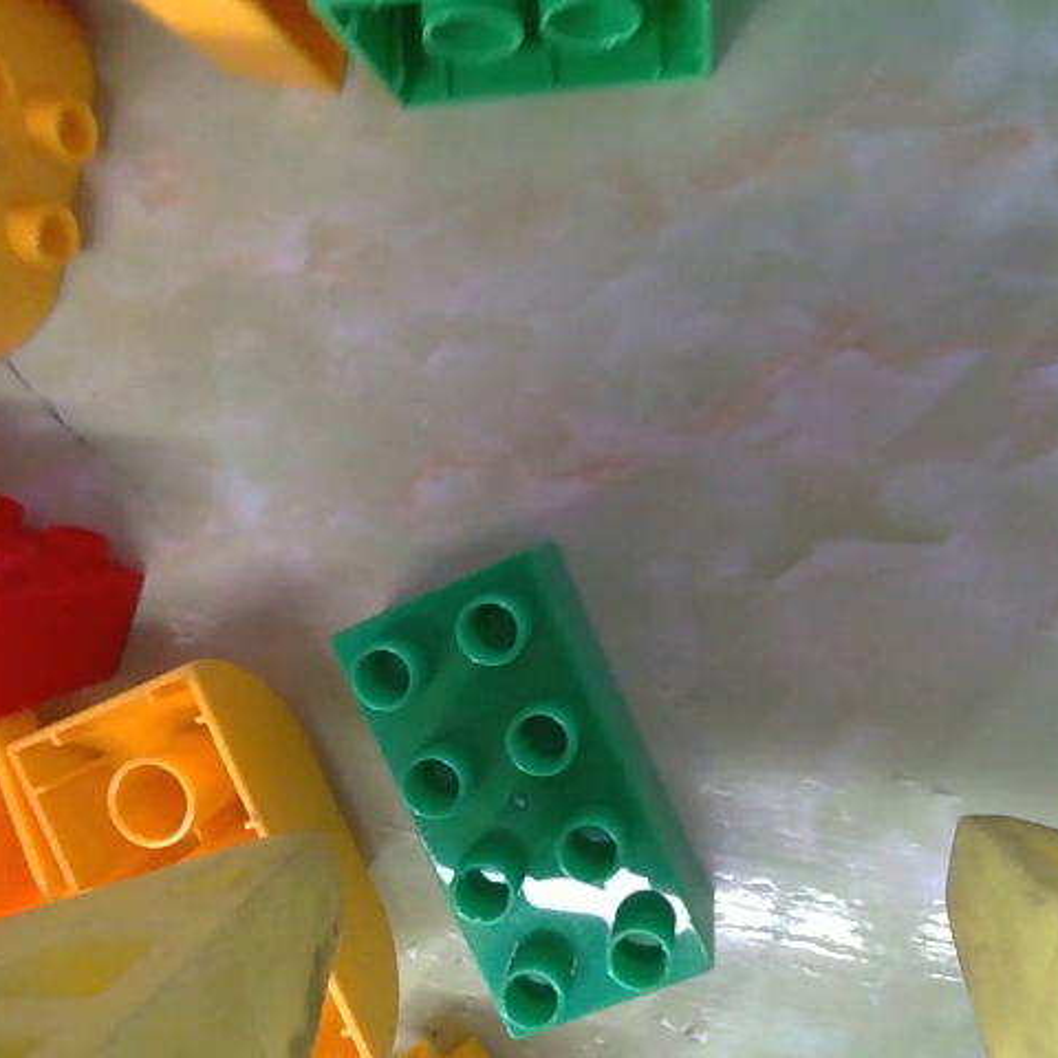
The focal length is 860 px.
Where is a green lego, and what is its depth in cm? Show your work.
Pixel: (569, 871)
Edge pixels: (442, 590), (627, 1000)
Span in the image = √((627 - 442)² + (1000 - 590)²) = 450 px
Real span ≈ 6.3 cm
Depth = focal length × real span / span in the image = 860 × 6.3 / 450 = 12.0 cm
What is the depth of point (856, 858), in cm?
13.4
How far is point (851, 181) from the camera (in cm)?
12.6
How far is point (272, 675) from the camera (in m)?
0.14
